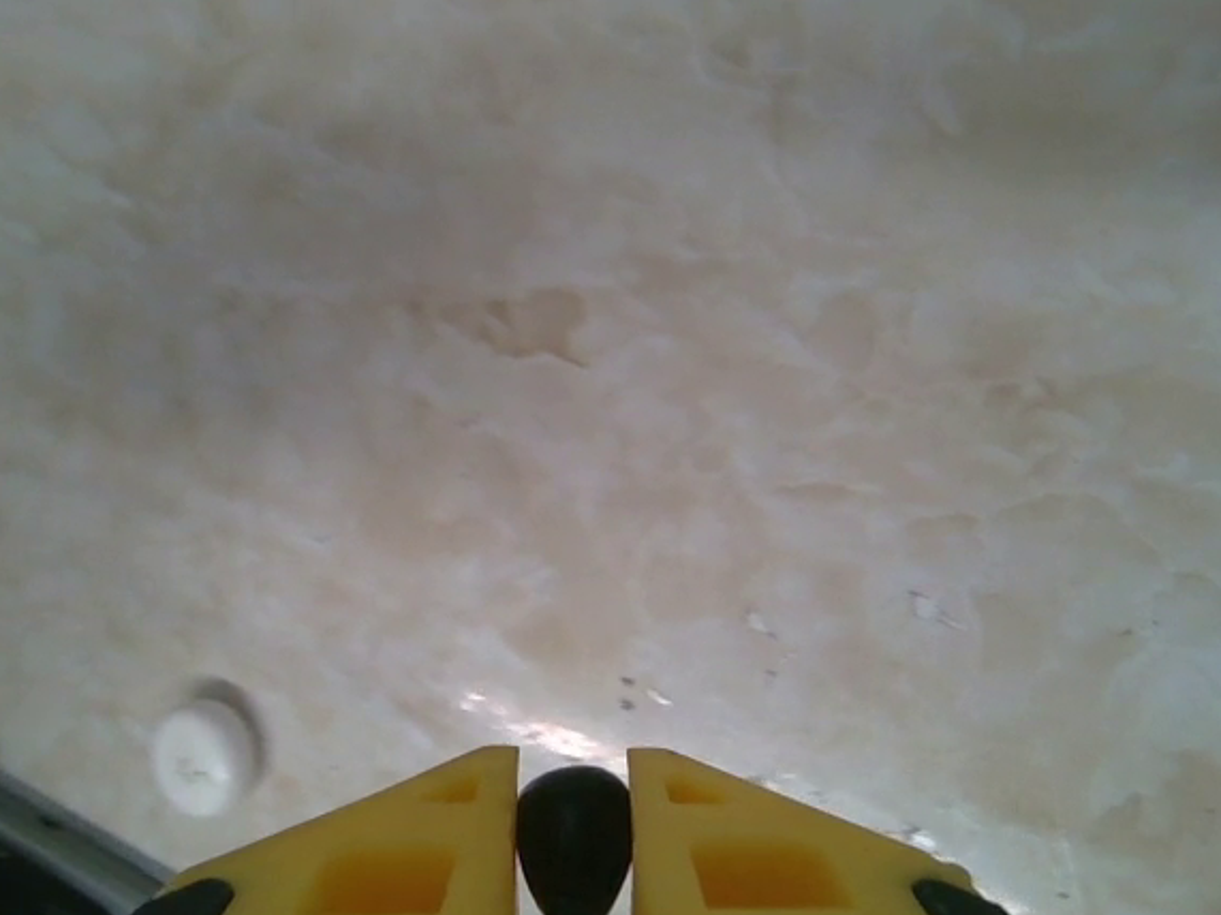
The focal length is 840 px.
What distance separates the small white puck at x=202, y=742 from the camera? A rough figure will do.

35 cm

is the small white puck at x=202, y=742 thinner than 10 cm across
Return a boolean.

True

